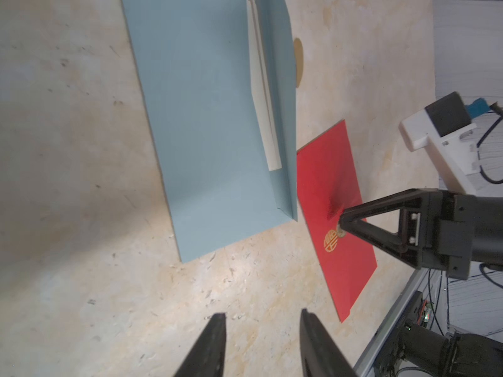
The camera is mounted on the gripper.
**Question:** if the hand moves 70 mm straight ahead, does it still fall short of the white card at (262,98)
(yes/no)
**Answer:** yes

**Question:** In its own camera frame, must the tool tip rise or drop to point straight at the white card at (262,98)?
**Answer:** up

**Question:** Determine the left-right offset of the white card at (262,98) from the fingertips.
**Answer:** right: 4 mm

